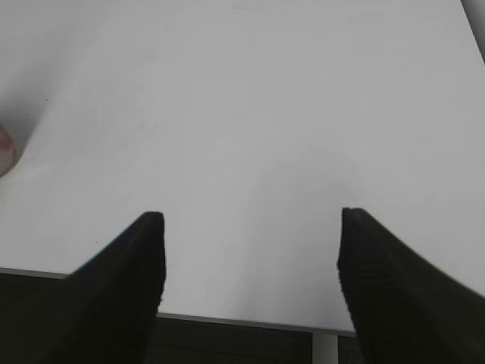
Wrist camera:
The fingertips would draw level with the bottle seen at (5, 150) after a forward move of 27.3cm.
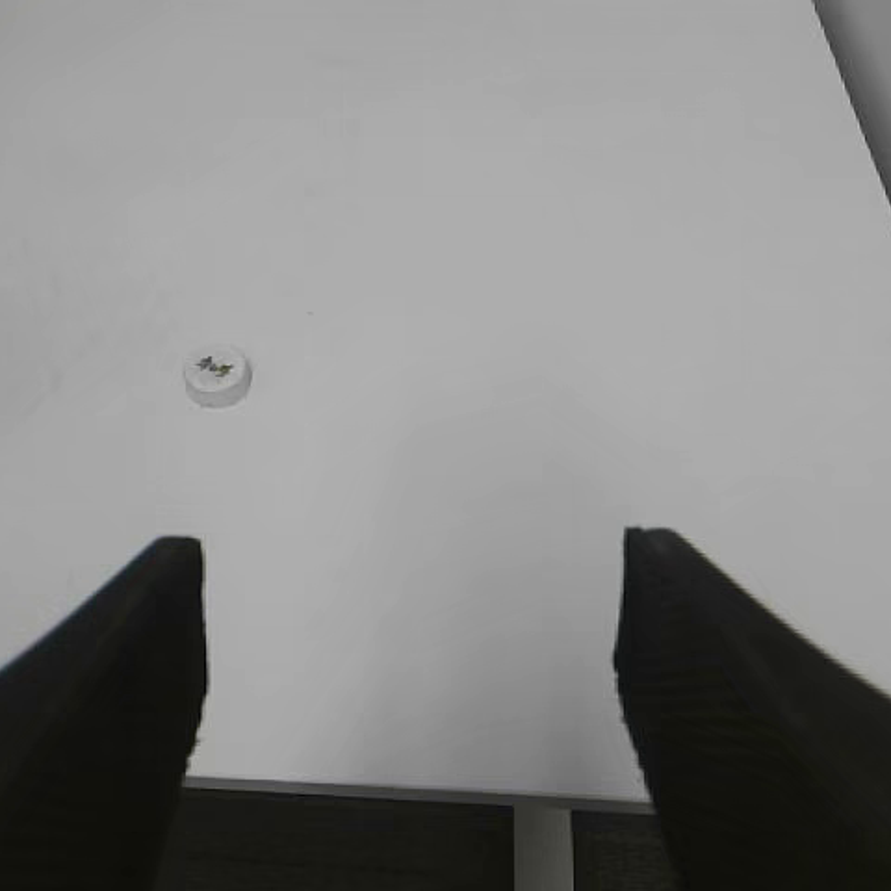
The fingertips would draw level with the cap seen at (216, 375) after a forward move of 29.4cm.
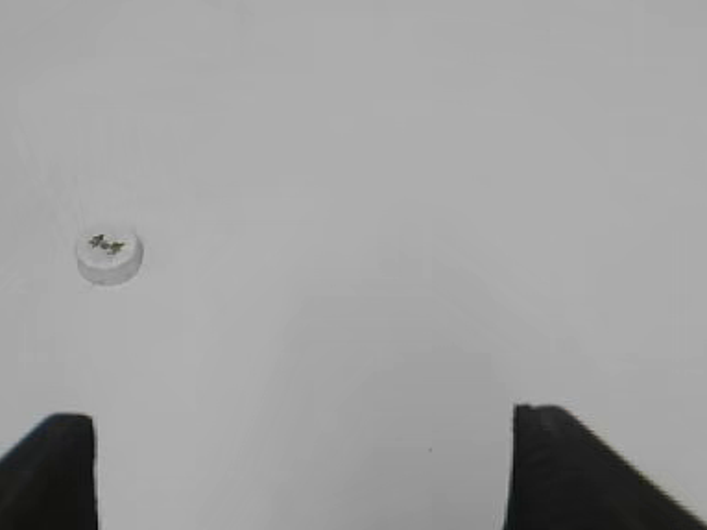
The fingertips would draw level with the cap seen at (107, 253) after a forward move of 29.3cm.
